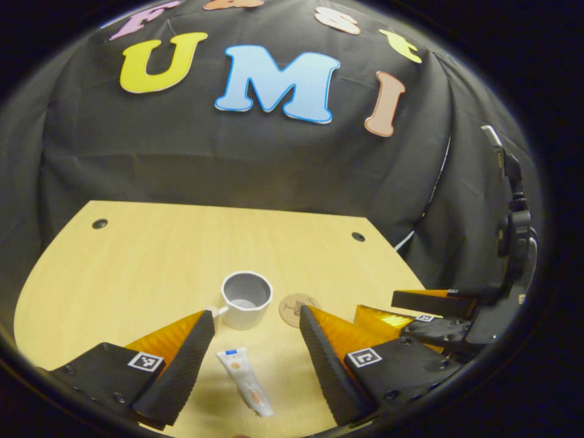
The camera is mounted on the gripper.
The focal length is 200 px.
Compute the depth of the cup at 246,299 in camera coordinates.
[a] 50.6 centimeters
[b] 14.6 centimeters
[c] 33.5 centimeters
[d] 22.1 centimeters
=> c
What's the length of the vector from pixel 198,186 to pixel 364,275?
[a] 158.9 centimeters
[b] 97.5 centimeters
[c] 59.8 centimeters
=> c
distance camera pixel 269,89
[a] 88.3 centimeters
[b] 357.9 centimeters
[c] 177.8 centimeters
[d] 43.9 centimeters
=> d
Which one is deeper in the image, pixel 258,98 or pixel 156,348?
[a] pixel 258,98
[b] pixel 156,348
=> a
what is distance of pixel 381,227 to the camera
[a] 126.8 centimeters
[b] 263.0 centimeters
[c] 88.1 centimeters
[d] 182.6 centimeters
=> c
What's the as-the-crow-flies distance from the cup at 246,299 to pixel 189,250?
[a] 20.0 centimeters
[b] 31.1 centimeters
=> a
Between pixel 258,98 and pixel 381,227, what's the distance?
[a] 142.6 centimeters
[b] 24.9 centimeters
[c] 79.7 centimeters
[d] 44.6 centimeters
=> c
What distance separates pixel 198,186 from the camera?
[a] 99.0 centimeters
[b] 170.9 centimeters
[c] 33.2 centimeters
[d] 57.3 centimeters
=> d
